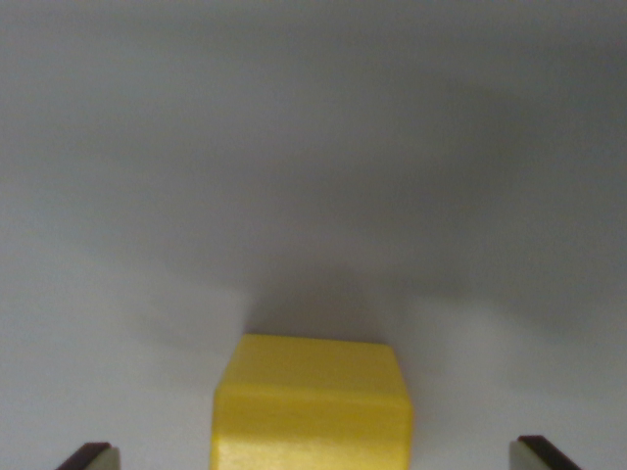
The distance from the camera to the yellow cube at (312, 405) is 13 centimetres.
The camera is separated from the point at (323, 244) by 17 centimetres.
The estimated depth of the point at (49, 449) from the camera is 18 centimetres.
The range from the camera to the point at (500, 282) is 17 centimetres.
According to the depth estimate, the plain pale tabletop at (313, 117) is 16 centimetres from the camera.
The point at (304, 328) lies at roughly 17 centimetres from the camera.
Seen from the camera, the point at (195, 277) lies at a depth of 17 centimetres.
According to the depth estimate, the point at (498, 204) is 16 centimetres from the camera.
